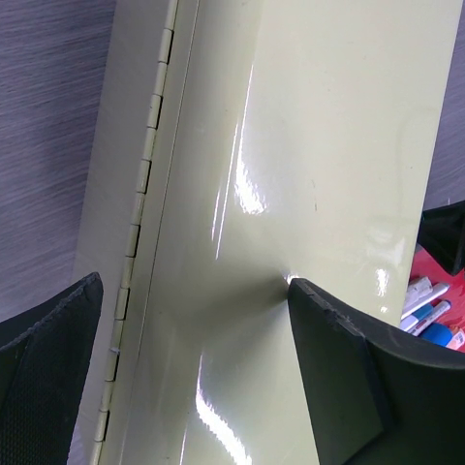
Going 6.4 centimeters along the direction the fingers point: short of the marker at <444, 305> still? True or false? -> true
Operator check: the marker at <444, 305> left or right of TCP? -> right
